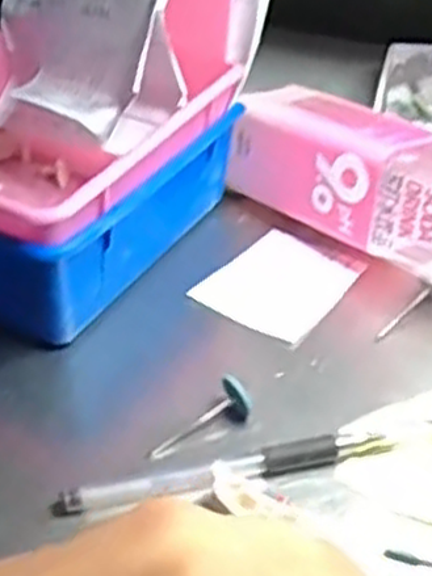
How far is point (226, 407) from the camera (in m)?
0.37
